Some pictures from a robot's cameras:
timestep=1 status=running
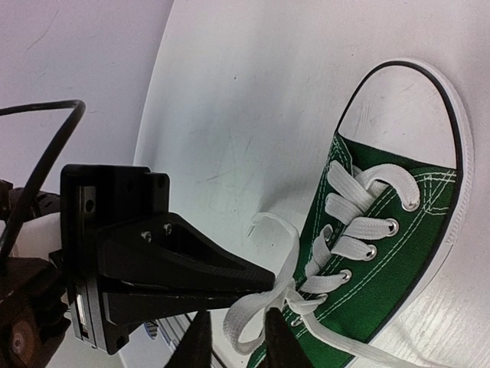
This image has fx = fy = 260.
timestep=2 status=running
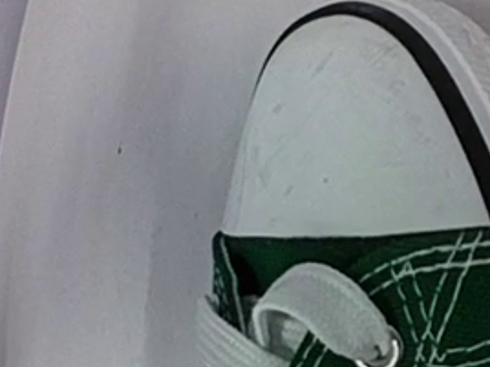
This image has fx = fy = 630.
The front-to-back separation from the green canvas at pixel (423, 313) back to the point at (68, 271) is 27 centimetres.
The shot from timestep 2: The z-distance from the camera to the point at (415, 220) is 10 centimetres.
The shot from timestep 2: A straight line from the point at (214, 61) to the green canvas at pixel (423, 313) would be 17 centimetres long.
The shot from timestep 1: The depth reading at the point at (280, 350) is 6 centimetres.
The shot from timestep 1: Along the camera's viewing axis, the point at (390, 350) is 14 centimetres out.
